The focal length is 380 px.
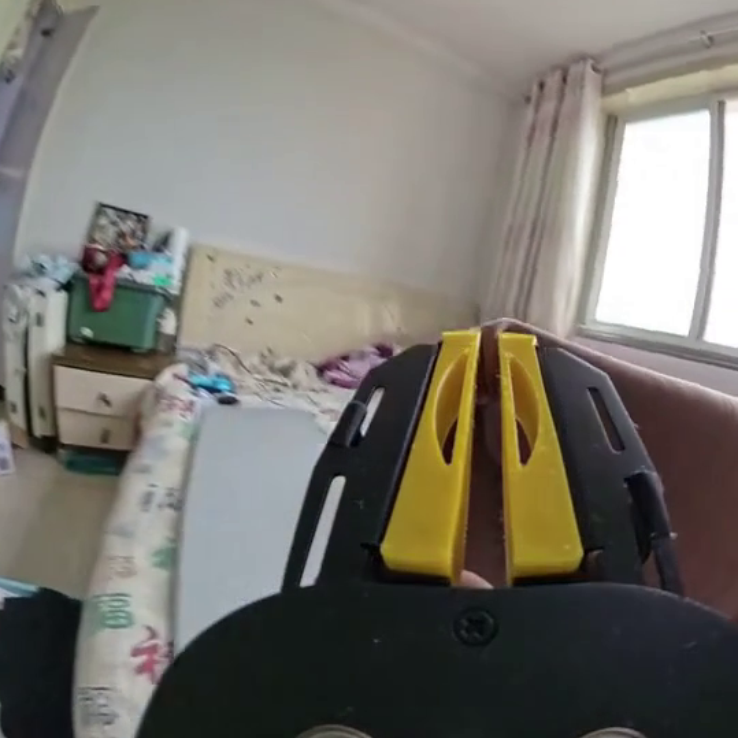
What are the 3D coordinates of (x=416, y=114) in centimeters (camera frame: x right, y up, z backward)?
(27.5, 203.6, -267.6)

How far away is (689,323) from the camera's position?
1.724 metres

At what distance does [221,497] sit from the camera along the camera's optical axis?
99.9 cm

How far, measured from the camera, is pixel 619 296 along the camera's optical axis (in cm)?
220.7

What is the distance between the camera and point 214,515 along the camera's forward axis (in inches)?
35.82

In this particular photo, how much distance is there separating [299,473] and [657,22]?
11.403ft

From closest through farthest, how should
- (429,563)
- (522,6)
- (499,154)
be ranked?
(429,563) < (522,6) < (499,154)

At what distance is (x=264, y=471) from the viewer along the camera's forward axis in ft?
3.934

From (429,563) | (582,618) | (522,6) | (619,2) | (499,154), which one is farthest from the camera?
(499,154)

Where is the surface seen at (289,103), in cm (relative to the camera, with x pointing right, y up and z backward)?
(-67.5, 179.7, -232.9)

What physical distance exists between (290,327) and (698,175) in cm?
293.5

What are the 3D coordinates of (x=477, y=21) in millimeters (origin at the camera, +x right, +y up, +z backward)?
(631, 2667, -2116)

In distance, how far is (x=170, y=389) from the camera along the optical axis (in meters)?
1.747

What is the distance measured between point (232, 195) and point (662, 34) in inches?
129.56

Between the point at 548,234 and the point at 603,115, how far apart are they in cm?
121.8

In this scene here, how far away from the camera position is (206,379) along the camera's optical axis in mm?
1914

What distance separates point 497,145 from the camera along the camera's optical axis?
3005 millimetres

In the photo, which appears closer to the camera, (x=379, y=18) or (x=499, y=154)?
(x=379, y=18)

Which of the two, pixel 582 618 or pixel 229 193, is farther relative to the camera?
pixel 229 193

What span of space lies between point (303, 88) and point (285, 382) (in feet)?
6.675

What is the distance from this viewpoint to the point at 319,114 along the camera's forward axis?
7.945 feet

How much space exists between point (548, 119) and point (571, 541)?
3.296m
